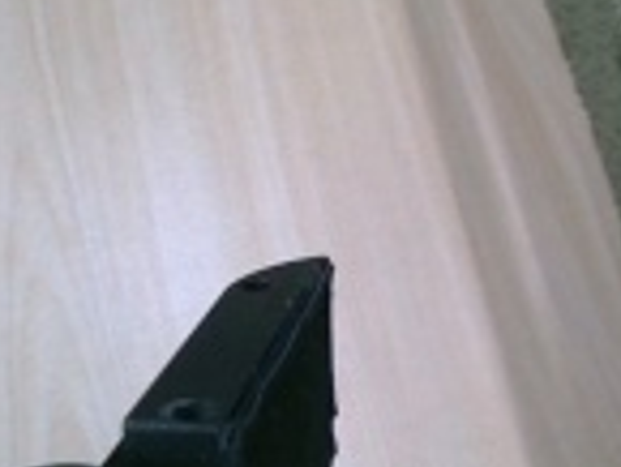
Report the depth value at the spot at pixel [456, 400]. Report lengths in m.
0.246m

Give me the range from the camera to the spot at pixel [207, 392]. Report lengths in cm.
7.7cm

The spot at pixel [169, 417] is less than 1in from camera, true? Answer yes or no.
no

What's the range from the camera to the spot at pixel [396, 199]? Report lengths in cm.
26.9cm

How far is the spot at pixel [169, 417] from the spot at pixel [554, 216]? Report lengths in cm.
19.8cm

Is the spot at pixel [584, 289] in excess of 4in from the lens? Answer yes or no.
yes

